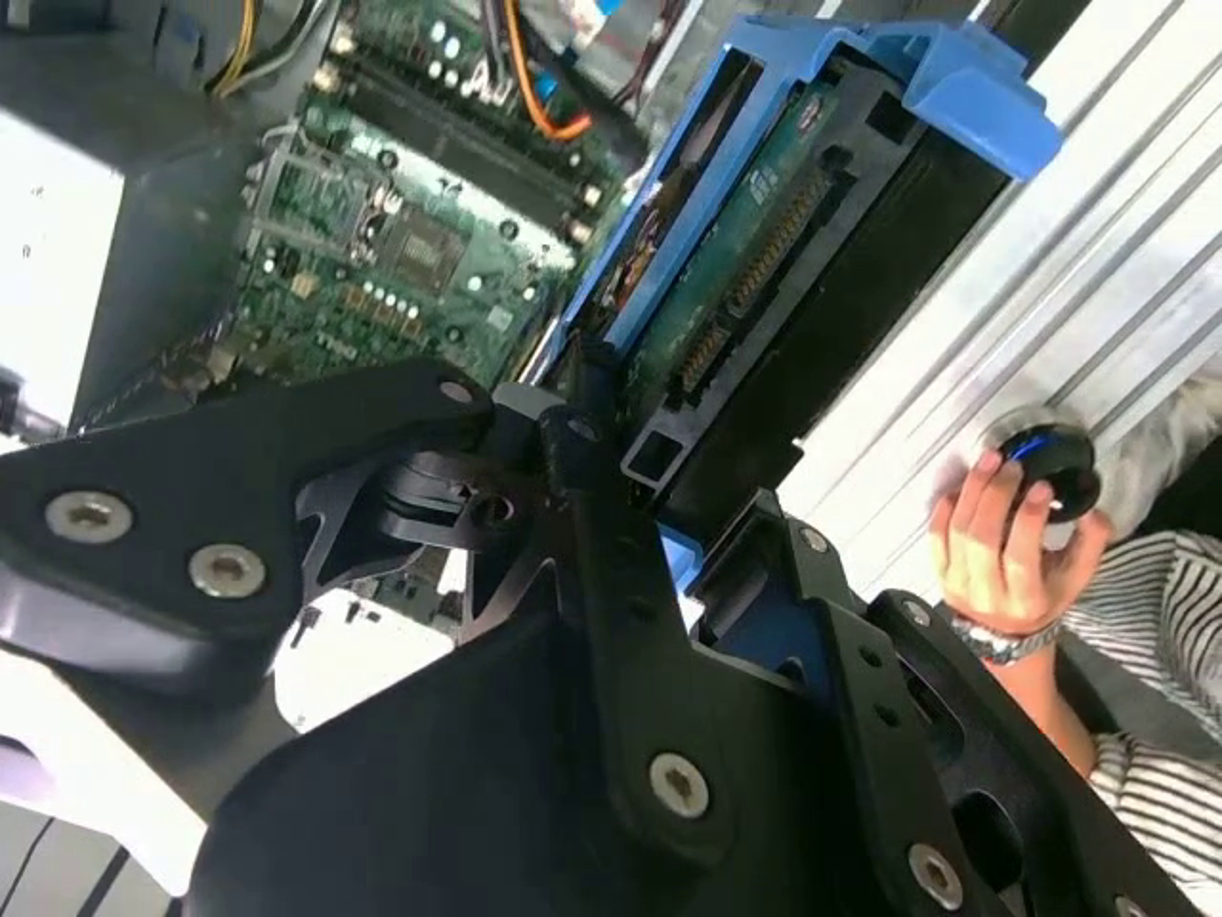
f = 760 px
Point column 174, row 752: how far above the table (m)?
0.406 m.
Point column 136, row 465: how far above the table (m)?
0.385 m.
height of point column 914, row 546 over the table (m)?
0.000 m.
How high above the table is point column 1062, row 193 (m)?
0.000 m.
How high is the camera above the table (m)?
0.444 m.
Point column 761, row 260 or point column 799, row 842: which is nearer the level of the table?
Point column 761, row 260.
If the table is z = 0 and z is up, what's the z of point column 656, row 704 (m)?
0.397 m.
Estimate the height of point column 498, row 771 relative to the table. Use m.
0.403 m.
